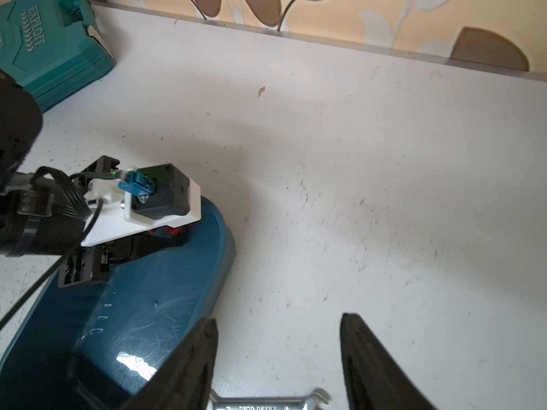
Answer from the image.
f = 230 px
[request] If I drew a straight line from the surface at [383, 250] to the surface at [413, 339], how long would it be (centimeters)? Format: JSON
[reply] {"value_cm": 8.3}
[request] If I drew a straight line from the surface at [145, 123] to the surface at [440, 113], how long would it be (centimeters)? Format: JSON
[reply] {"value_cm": 43.1}
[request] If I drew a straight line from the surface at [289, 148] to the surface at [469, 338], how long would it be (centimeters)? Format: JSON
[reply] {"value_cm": 26.9}
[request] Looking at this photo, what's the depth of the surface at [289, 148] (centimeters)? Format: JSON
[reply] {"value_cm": 31.6}
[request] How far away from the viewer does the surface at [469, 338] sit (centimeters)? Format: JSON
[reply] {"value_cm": 22.4}
